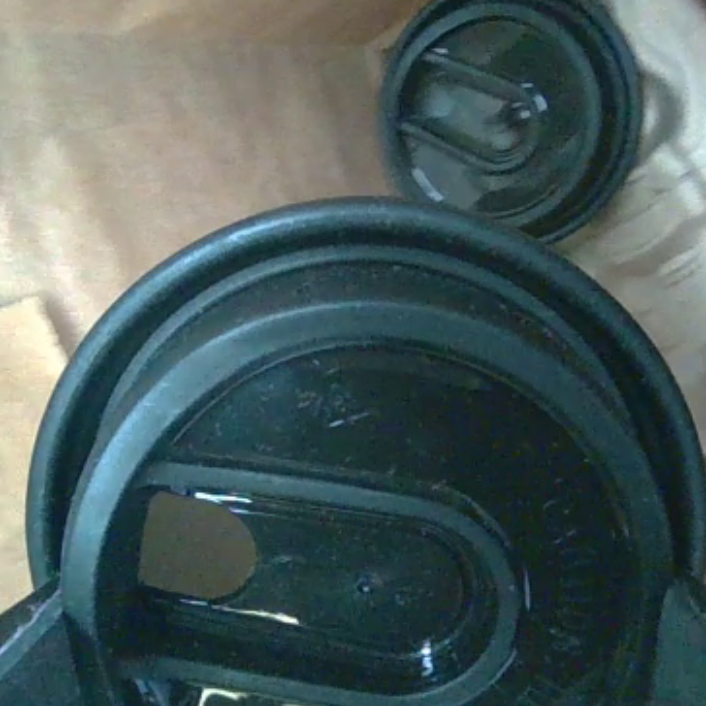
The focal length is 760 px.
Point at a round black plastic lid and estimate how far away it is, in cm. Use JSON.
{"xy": [445, 439], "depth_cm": 8.8}
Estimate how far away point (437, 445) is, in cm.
8.8
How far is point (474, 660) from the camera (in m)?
0.091
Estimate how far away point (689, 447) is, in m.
0.097
